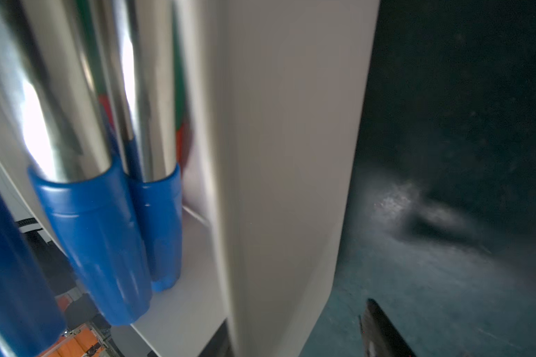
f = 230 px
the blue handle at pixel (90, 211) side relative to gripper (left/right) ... Left
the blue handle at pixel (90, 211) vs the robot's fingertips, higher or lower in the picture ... Higher
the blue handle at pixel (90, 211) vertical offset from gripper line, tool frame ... Up: 4 cm
